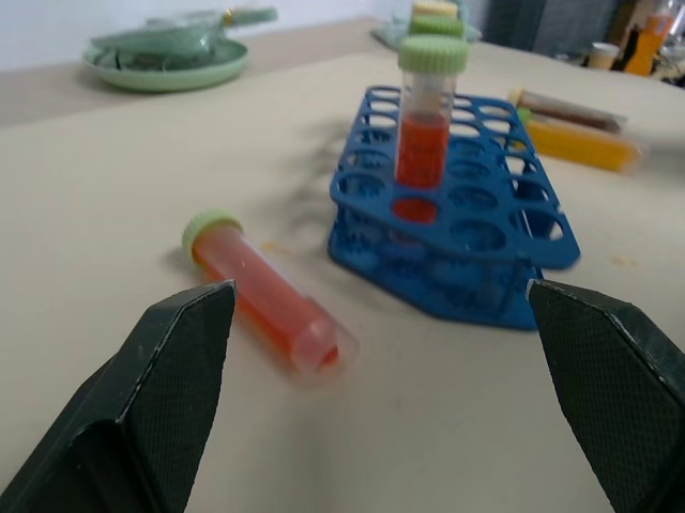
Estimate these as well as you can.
From the viewpoint of this shot, is the spot at pixel (374,191) under 40 cm away? Return a boolean. true
How distant is the spot at pixel (319,319) from the spot at pixel (374,191)? Report lengths in cm. Reply in plain English. The segment joining the spot at pixel (374,191) and the spot at pixel (319,319) has a length of 9.4 cm.
What's the range from the camera to the spot at pixel (275,297)? Report lengths in cm. Reply in plain English. In this image, the depth of the spot at pixel (275,297) is roughly 19.3 cm.
